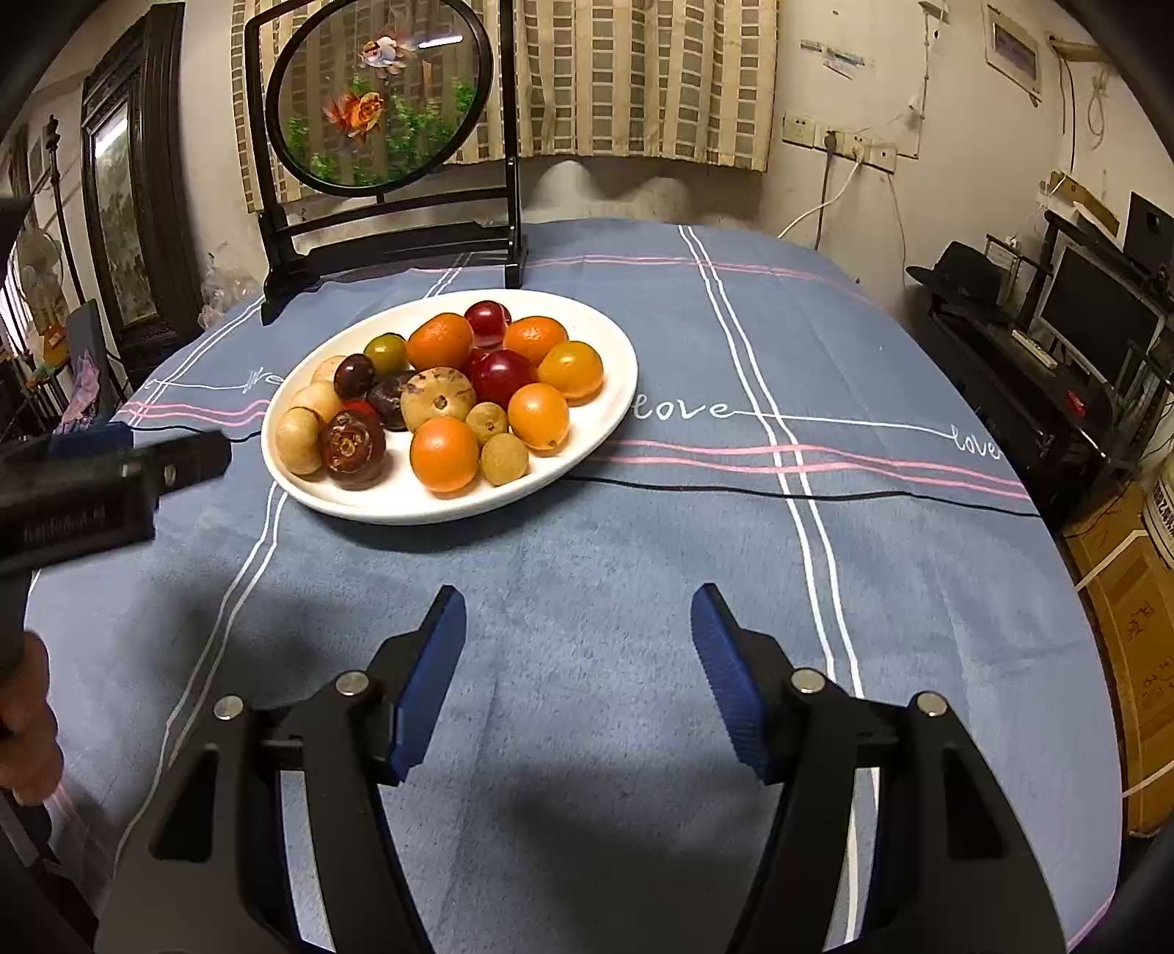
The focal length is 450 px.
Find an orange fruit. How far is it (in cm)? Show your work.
Pixel: (540, 419)
Endpoints: (538, 383), (538, 449)
Span in pixels = 449 - 383 = 66 px
Actual span: about 3.7 cm
Distance from the camera = focal length * actual span / span in pixels = 450 * 3.7 / 66 = 25.2 cm
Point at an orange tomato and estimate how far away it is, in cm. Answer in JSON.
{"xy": [532, 336], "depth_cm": 28.6}
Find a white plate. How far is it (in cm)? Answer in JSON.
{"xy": [580, 319], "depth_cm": 33.2}
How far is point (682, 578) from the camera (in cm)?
20.2
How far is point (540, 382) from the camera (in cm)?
27.6
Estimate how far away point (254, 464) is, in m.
0.259
